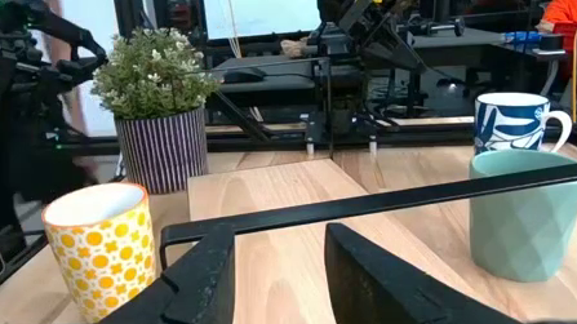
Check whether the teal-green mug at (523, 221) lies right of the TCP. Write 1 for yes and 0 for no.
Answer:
1
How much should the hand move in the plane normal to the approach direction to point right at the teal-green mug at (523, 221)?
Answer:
right: 8.6 inches / down: 4.2 inches
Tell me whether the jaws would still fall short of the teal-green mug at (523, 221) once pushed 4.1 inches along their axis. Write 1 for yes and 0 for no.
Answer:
1
